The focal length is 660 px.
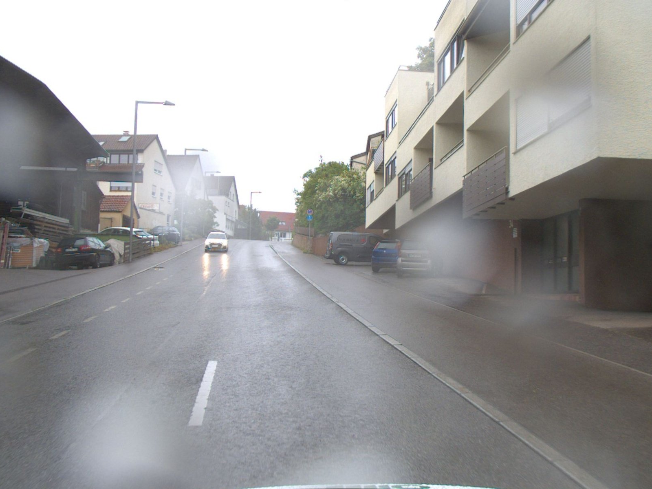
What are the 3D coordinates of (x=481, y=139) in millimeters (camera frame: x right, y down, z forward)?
(4890, -3137, 20469)

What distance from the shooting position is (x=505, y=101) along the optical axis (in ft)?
56.8

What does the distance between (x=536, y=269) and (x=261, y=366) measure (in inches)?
556

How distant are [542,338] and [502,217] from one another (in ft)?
32.4

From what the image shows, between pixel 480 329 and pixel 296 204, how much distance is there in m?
46.4

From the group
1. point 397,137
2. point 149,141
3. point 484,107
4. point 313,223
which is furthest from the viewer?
point 149,141

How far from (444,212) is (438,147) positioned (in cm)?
307

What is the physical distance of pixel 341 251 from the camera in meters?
37.6

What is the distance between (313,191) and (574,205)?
38.3m

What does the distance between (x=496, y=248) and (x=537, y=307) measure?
7.47 meters

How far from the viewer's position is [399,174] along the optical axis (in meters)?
33.0

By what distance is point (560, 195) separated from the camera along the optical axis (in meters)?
15.6

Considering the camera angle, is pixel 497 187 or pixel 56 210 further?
pixel 56 210

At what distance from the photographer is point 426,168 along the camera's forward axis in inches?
1144

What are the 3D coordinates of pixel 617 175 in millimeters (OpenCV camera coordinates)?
(5851, -1325, 13033)

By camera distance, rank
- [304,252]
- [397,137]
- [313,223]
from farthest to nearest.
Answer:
[313,223], [304,252], [397,137]

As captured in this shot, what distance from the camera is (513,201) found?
54.1 feet

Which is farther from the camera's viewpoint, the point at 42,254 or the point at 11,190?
the point at 11,190

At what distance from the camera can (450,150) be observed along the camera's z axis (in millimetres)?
24890

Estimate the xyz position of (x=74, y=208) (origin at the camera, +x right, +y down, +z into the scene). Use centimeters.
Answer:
(-1700, -230, 4500)

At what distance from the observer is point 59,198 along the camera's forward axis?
1681 inches

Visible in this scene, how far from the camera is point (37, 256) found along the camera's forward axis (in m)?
30.0

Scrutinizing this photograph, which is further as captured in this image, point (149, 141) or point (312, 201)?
point (149, 141)
